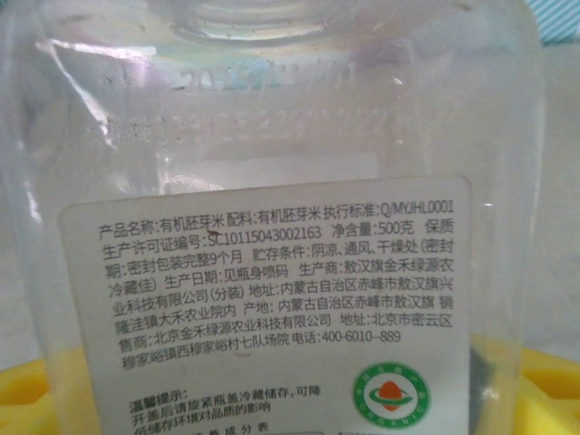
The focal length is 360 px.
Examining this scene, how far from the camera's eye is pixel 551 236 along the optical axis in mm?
286

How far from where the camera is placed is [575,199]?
0.29 m

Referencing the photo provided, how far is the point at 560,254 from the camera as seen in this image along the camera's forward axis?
0.28 meters

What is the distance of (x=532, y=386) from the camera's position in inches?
2.66

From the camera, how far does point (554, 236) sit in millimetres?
286

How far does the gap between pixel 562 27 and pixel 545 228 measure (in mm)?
239

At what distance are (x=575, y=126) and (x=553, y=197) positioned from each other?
82 mm

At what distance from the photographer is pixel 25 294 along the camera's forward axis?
1.447ft

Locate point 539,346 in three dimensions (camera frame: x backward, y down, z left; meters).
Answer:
(-0.253, 0.092, -0.182)

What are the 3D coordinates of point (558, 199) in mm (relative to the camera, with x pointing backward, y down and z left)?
(-299, -16, -232)

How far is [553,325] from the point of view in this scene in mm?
256

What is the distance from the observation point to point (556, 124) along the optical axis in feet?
1.09

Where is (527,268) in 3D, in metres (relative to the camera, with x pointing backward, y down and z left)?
(-0.280, 0.040, -0.192)

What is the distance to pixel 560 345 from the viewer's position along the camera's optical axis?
0.818ft
